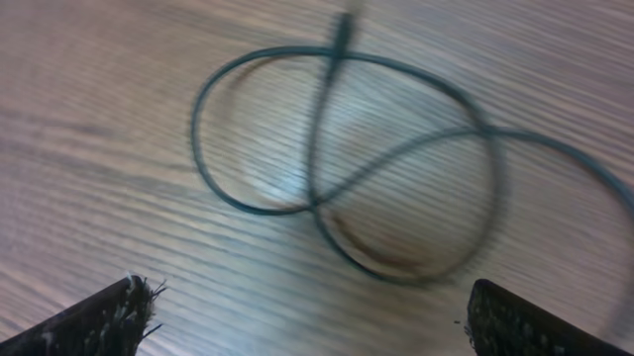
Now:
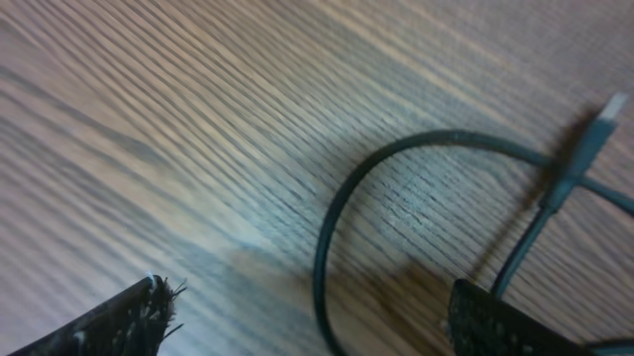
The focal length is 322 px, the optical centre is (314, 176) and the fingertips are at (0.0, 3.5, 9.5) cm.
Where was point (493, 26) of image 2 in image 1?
out of view
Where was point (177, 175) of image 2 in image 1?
[119, 137]
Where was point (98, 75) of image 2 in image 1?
[48, 89]
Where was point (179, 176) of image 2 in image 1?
[121, 137]
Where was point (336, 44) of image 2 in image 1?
[187, 18]
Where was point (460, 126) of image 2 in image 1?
[275, 45]
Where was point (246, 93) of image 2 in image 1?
[143, 71]
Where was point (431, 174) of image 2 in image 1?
[269, 83]
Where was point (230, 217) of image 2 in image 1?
[159, 151]
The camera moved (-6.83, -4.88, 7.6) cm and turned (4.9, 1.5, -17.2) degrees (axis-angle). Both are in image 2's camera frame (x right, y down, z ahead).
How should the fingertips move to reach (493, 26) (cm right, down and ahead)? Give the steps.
Match in image 1: out of view, so can't triangulate
Depth by eye: about 13.9 cm
Right of the camera: about 7.9 cm
Down from the camera: about -6.6 cm
Offset = (right, down, depth) - fingertips = (7.9, -6.6, 13.9) - (0.0, 3.5, 9.5) = (7.9, -10.1, 4.4) cm
If I closed now, would that point be between the fingertips? no
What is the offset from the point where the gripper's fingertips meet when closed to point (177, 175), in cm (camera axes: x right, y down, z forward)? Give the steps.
Match in image 1: (119, 137)
Lens distortion: small
Without the rotation = (119, 137) rotated by (-4.9, -1.5, 17.2) degrees = (127, 107)
Disparity in y = 107 - 175 = -68 px
Pixels from centre = 107 - 176 = -69 px
Depth = (focal length * move down - pixels from centre * move ahead) / disparity = (322 * (-4.88) - (-69) * 7.6) / (-68) = (-1571.36 - (-524.4)) / (-68) = -1046.96 / (-68) = 15.4 cm
Right of the camera = (x - centre x) * depth / focal length = (177 - 314) * 15.4 / 322 = -6.6 cm
Down from the camera = (y - centre y) * depth / focal length = (175 - 176) * 15.4 / 322 = 0.0 cm
Offset = (right, down, depth) - fingertips = (-6.6, 0.0, 15.4) - (0.0, 3.5, 9.5) = (-6.6, -3.5, 5.9) cm
If I closed now, would that point be between the fingertips? no
